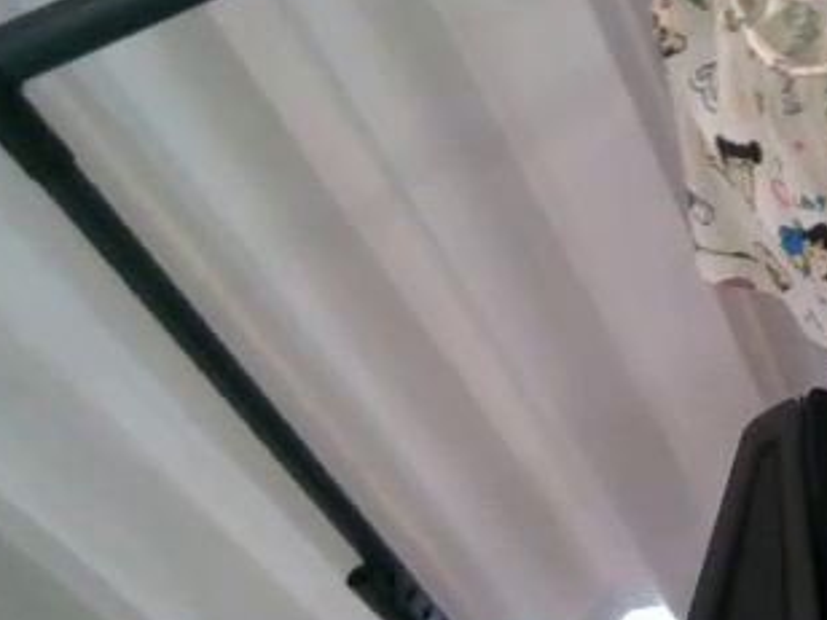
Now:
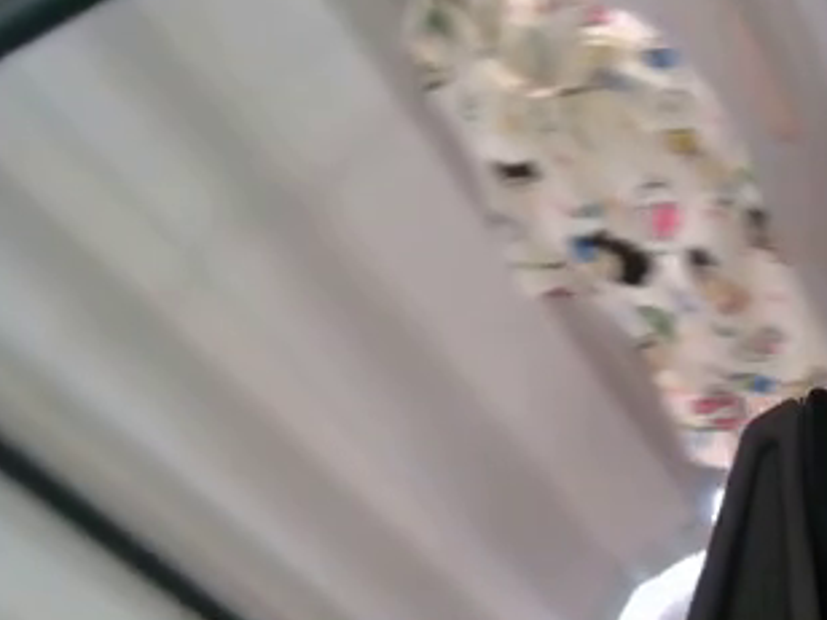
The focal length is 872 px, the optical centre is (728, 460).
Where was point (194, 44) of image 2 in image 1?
out of view
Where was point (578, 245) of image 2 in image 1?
[788, 237]
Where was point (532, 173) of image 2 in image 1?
[758, 154]
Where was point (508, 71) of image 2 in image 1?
[762, 43]
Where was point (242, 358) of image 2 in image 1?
[420, 282]
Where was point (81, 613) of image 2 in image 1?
[231, 497]
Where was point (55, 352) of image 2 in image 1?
[253, 247]
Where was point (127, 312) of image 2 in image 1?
[325, 219]
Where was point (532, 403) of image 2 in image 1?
[682, 375]
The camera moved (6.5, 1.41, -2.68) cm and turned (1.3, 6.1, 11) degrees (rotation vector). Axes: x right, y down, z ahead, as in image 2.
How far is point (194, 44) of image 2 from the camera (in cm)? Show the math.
Match in image 1: out of view, so can't triangulate
Depth ~ 85.6 cm
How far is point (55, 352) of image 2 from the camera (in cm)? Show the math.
Match in image 1: (253, 247)
Lens distortion: too large to triangulate
Depth ~ 91.0 cm
